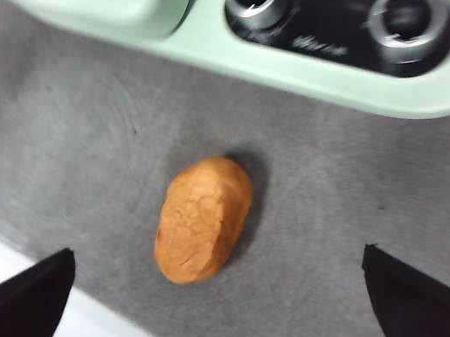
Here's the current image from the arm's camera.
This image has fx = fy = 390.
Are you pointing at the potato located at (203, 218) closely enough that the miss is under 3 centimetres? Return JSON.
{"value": false}

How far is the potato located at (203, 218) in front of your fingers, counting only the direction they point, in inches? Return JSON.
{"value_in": 4.6}

